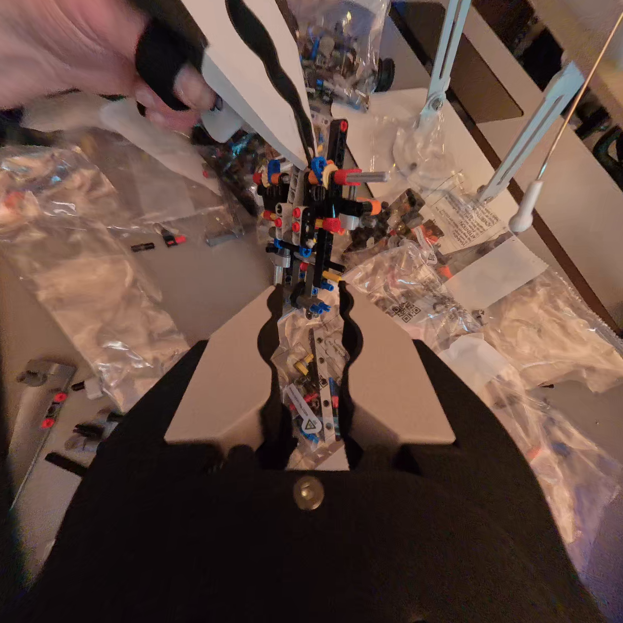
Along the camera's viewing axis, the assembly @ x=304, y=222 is 15.0 cm out.
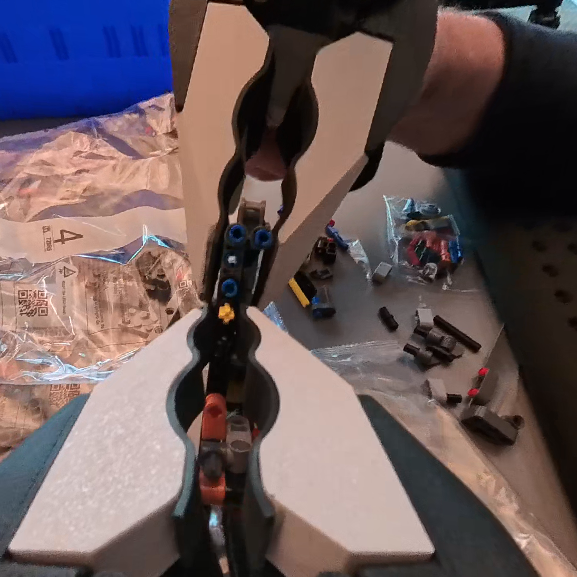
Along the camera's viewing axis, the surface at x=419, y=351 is 25.5 cm out.
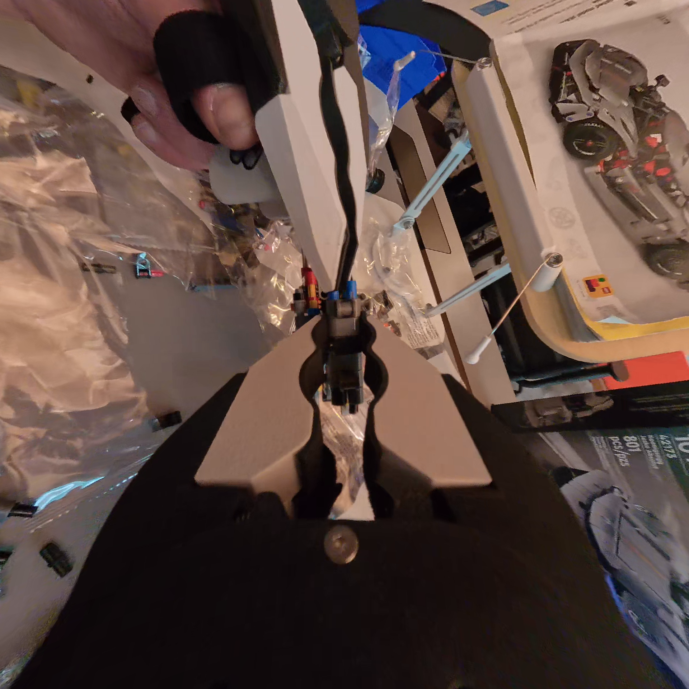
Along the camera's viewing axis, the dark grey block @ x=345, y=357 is 12.8 cm out.
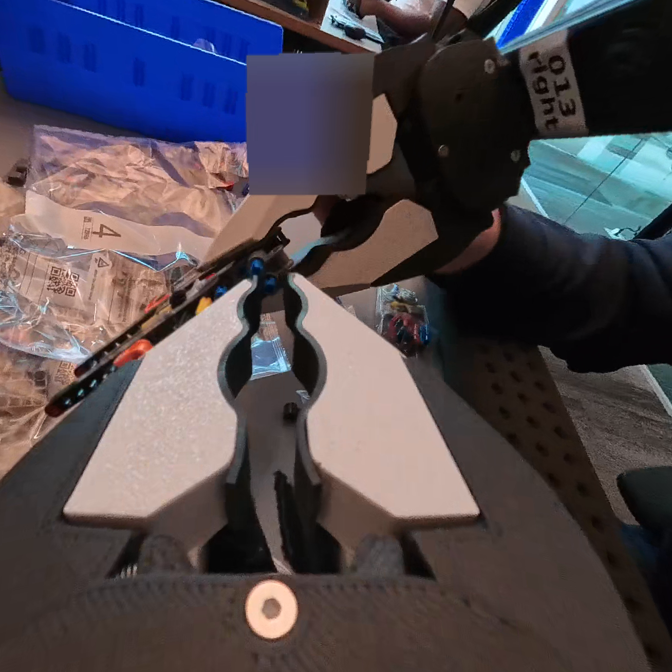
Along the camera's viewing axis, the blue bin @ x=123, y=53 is 35.8 cm out.
